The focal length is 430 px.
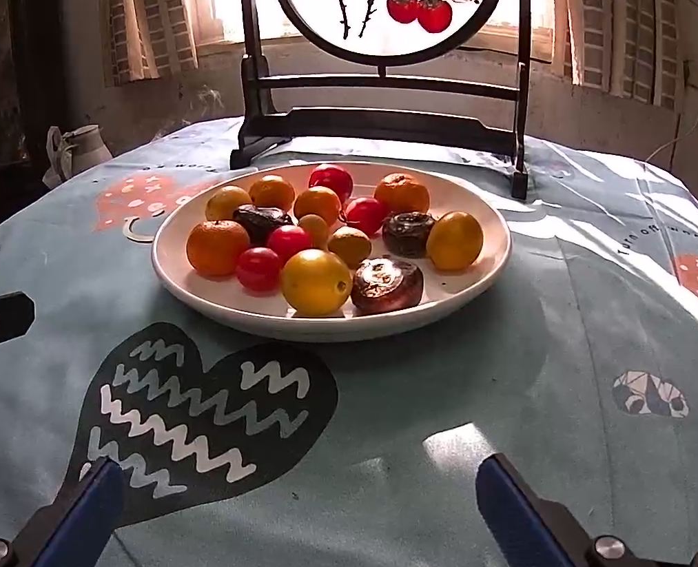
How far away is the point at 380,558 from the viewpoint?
13.3 centimetres

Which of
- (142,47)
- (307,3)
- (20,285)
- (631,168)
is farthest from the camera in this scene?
(142,47)

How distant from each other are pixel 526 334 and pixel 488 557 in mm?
139

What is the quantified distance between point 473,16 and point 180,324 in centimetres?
43.0

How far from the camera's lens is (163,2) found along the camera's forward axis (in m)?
0.963

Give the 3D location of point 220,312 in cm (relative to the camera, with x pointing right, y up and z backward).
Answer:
(-6.4, -1.4, -20.6)

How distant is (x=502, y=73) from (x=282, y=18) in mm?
605

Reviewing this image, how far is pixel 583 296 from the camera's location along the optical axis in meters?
0.262

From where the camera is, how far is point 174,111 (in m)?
1.251

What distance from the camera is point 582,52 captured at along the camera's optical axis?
68.7 cm

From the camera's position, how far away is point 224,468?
170 mm

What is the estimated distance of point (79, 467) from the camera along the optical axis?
163 mm

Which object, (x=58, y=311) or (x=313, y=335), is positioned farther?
(x=58, y=311)

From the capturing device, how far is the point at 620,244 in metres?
0.326

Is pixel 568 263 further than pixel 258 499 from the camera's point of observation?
Yes

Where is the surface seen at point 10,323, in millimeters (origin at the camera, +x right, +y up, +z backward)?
(-131, -11, -126)

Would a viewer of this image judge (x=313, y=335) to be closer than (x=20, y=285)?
Yes

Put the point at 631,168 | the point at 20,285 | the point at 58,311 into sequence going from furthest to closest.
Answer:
the point at 631,168 → the point at 20,285 → the point at 58,311

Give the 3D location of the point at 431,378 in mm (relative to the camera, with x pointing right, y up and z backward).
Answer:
(43, -48, -211)

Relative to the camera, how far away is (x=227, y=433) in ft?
0.615

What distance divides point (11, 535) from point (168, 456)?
3.68 inches

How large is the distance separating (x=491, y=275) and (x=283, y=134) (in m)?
0.412

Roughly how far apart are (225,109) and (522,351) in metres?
1.234
